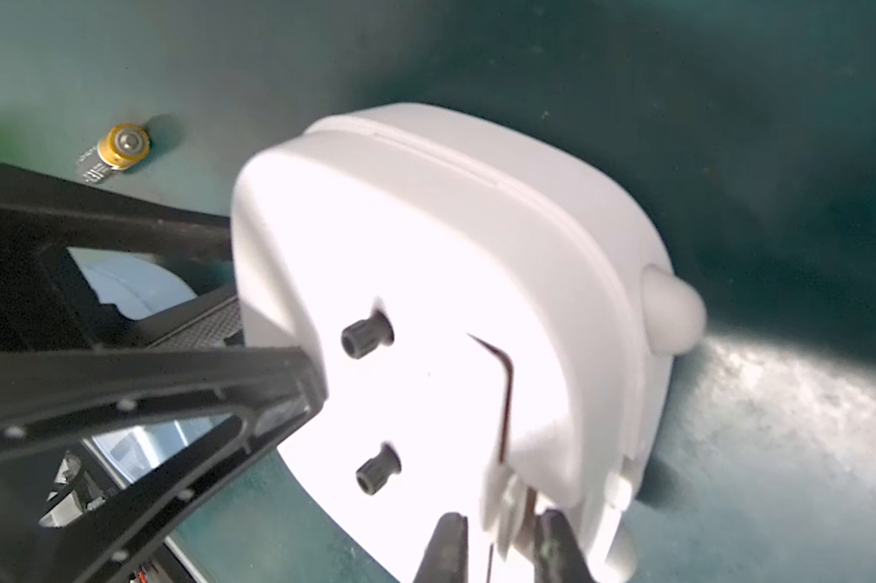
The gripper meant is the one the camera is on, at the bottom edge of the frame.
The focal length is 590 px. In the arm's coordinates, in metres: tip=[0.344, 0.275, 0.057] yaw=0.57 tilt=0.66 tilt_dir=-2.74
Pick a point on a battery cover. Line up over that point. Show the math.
Battery cover: at (549, 401)
Spot straight below the gripper: (510, 523)
Gap right in the picture: about 0.004 m
Gap up in the picture: about 0.023 m
Picture right, in the arm's axes = (cos(yaw), sin(yaw)) = (cos(0.57), sin(0.57)) = (0.842, 0.540)
Picture up, in the arm's axes = (-sin(yaw), cos(yaw)) = (-0.540, 0.842)
Move = gap right * picture right + gap up * picture up = 0.004 * (0.842, 0.540) + 0.023 * (-0.540, 0.842) = (-0.009, 0.022) m
Target = tip + move = (0.344, 0.275) + (-0.009, 0.022) = (0.335, 0.297) m
Length of the move = sqrt((-0.009)^2 + 0.022^2) = 0.024 m
Lined up before moving (within 0.02 m)? 0.024 >= 0.02, so no
